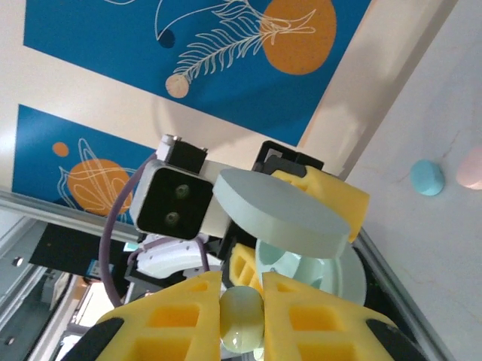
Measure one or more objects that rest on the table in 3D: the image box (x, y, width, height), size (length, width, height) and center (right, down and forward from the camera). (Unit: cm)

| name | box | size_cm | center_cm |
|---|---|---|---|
| blue egg | [410, 159, 35, 37] | [5.5, 3.7, 2.6] | [29.4, -0.2, 46.0] |

